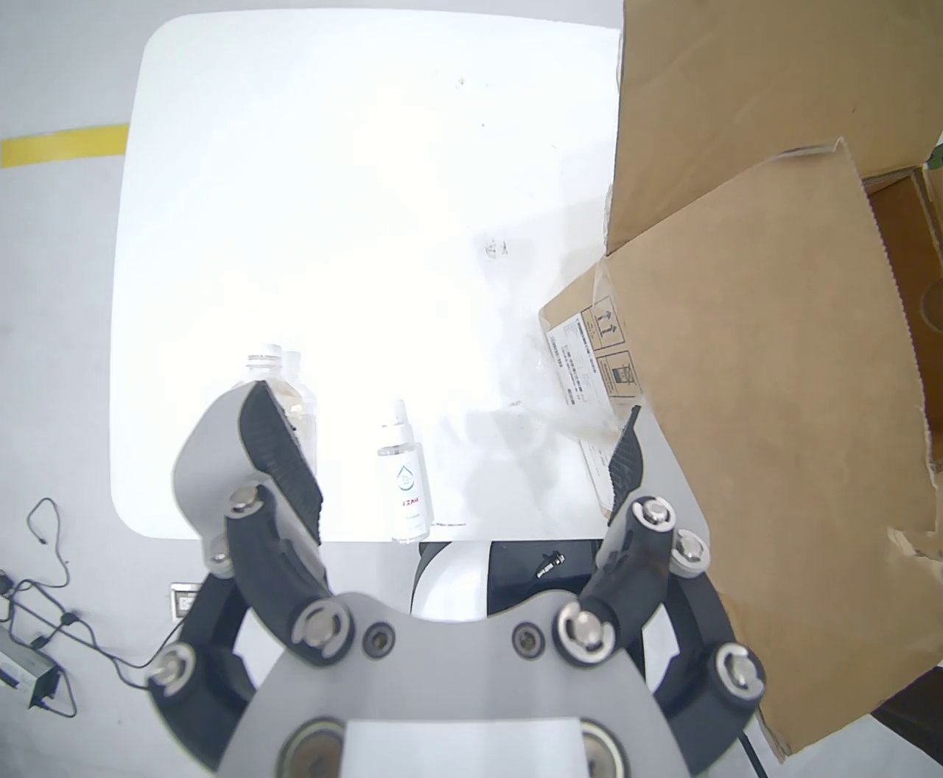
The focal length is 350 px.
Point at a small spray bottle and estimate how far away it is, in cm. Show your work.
Position in the image: (401, 465)
Opposite edges: (391, 409), (411, 542)
Size in pixels = sqrt((411 - 391)^2 + (542 - 409)^2) = 134 px
Real size ≈ 12.8 cm
Depth = focal length * real size / size in pixels = 350 * 12.8 / 134 = 33.4 cm
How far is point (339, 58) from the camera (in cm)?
36.9
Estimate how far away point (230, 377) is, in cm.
36.3
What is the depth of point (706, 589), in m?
0.08
